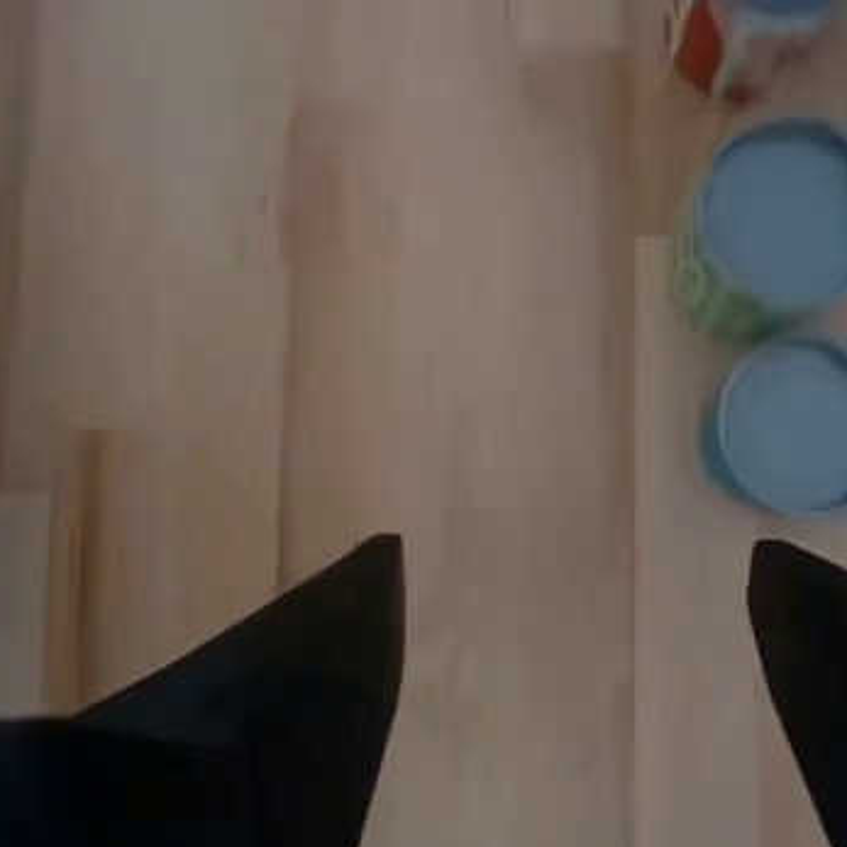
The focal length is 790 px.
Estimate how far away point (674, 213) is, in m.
0.317
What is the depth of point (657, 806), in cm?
29.5
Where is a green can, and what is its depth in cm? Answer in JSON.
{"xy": [787, 235], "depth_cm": 26.5}
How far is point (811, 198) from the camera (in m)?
0.265
